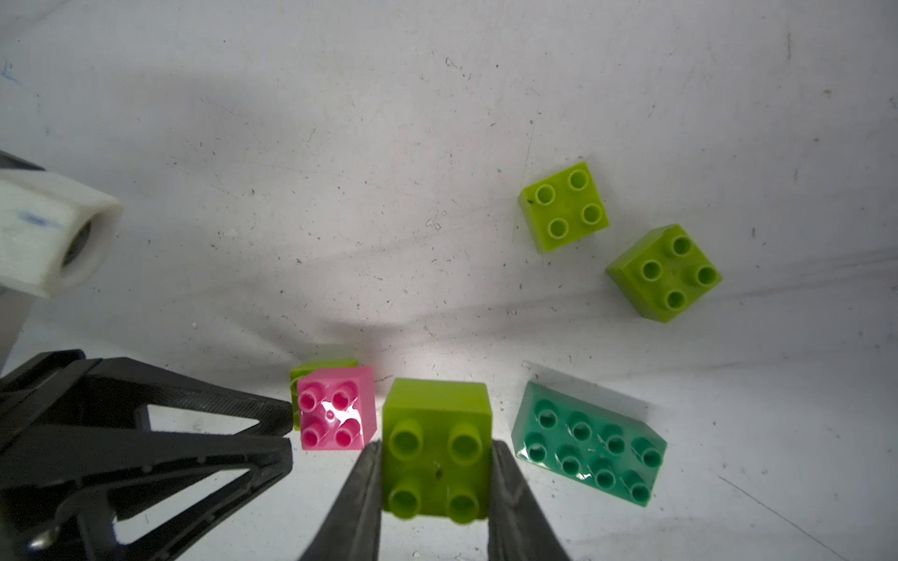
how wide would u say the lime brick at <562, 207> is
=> Looks like 3.5 centimeters.
